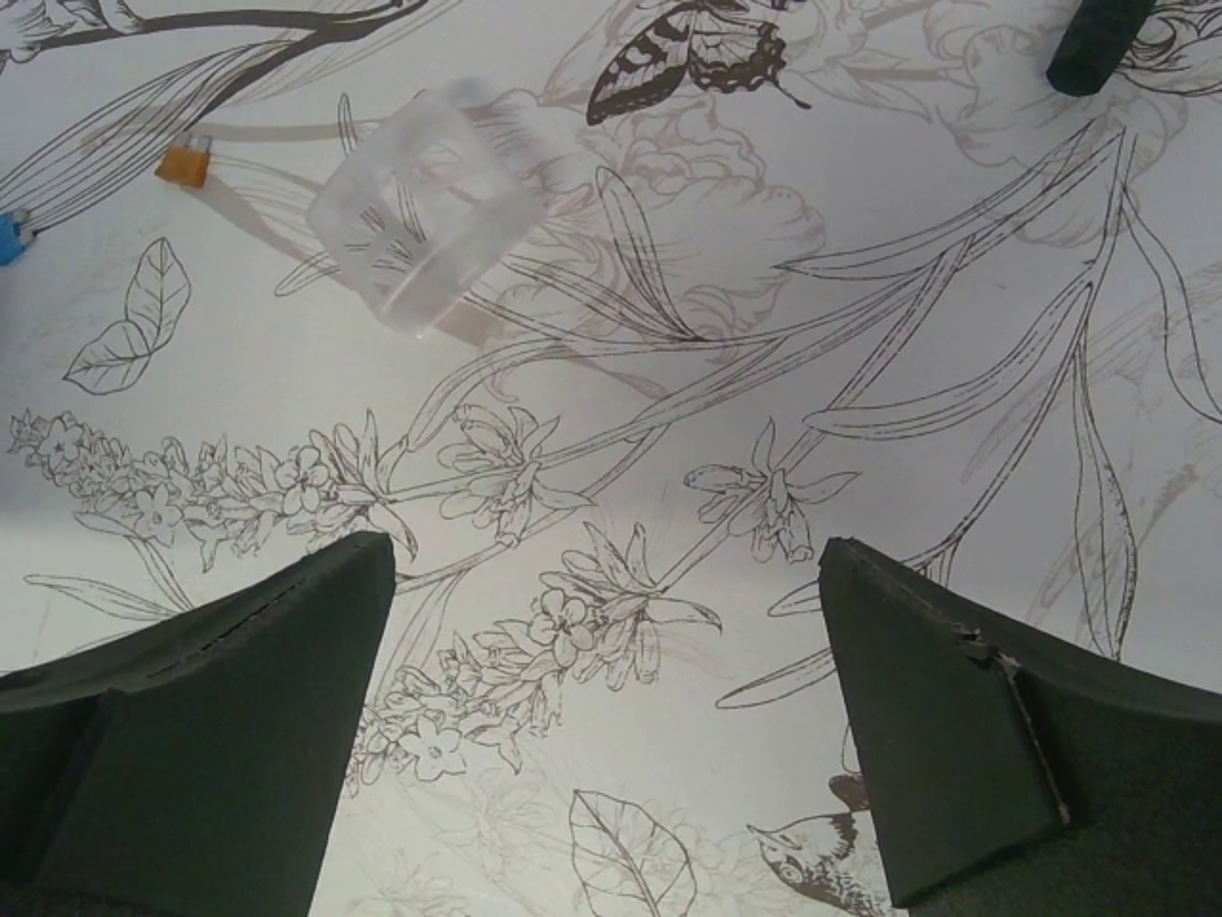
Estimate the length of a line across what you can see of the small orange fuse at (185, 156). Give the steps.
True span ≈ 2.0 cm
Edge pixels: (178, 184), (191, 134)
Span in the image = √((191 - 178)² + (184 - 134)²) = 52 px
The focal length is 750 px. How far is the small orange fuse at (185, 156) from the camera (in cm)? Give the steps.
Depth = focal length × true span / span in the image = 750 × 2.0 / 52 = 28.8 cm
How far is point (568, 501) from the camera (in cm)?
22.3
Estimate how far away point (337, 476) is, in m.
0.245
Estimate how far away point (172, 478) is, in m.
0.263
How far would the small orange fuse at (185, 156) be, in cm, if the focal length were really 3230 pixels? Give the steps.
Depth = focal length × true span / span in the image = 3230 × 2.0 / 52 = 124.2 cm
